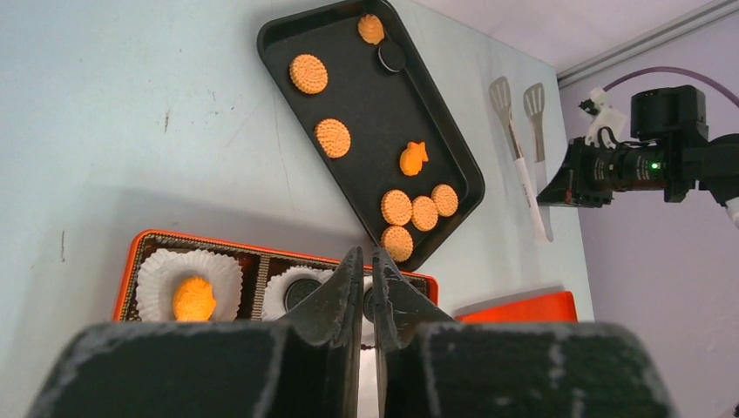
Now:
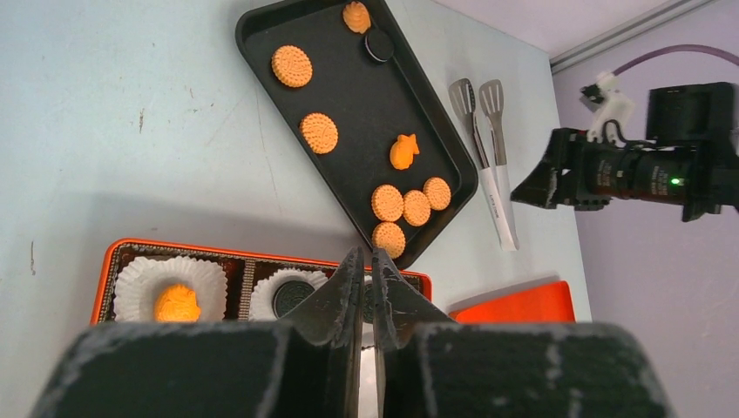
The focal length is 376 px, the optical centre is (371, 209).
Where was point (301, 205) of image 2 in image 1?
[313, 206]
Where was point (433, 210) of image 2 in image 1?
[440, 216]
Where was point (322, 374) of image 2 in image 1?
on the gripper
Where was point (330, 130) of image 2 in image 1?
[343, 135]
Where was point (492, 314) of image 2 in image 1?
[497, 321]
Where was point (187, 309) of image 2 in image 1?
[204, 301]
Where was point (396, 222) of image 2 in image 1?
[405, 226]
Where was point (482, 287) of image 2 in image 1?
[487, 294]
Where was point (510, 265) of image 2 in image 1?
[518, 273]
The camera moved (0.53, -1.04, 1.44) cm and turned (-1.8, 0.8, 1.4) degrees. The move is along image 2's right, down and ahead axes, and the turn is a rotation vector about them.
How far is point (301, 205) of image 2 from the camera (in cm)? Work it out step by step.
Same point in image 1: (313, 206)
Lens distortion: small
Corrected for the turn = (313, 206) rotated by (1.8, -0.8, -1.4) degrees = (307, 196)
Parallax in y = 196 - 205 = -9 px, too small to triangulate
Depth ≈ 42.1 cm
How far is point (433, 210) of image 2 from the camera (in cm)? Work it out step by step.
Same point in image 1: (440, 216)
Lens distortion: small
Corrected for the turn = (440, 216) rotated by (1.8, -0.8, -1.4) degrees = (435, 203)
Parallax in y = 203 - 210 = -7 px, too small to triangulate
Depth ≈ 53.8 cm
